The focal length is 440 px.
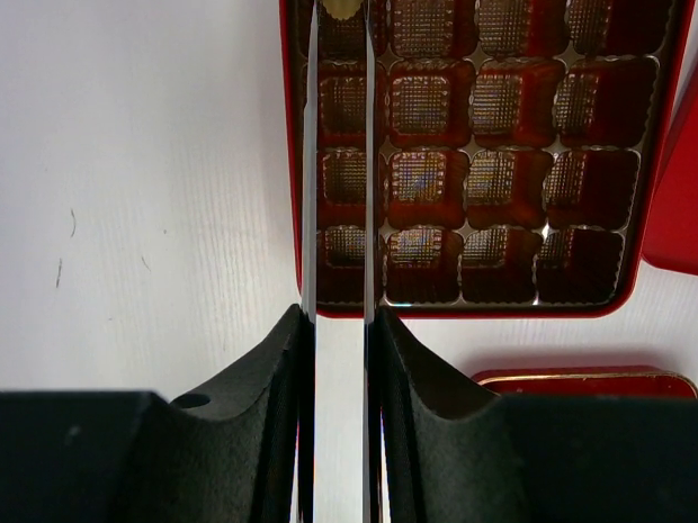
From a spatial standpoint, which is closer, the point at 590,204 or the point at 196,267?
the point at 590,204

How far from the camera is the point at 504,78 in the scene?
0.711ft

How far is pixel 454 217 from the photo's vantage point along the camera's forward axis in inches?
9.47

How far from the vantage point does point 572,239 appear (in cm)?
24.9

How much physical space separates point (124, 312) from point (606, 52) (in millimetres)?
334

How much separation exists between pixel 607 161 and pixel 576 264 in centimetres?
5.9

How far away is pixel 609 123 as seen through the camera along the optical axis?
0.219 meters

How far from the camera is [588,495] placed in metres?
0.030

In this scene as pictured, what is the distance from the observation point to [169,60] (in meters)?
0.261

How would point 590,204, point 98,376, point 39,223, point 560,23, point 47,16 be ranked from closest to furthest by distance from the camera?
point 560,23, point 590,204, point 47,16, point 39,223, point 98,376

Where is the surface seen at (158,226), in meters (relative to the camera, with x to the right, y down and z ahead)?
(-0.128, -0.023, 0.296)

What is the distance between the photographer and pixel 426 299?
247mm

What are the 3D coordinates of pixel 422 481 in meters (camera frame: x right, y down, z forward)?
(0.010, 0.031, 0.061)

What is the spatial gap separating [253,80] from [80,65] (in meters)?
0.106

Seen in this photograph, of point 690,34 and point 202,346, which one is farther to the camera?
point 202,346

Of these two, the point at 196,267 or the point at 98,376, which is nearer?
the point at 196,267

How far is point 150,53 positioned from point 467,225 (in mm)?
211

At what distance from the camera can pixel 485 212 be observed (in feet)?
0.783

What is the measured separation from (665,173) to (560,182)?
8.7cm

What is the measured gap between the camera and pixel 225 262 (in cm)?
30.2

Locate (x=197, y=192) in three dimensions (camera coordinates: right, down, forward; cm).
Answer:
(-9.8, -4.5, 28.7)

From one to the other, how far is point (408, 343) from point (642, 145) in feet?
0.611

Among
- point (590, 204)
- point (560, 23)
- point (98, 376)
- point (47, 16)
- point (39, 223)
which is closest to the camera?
point (560, 23)
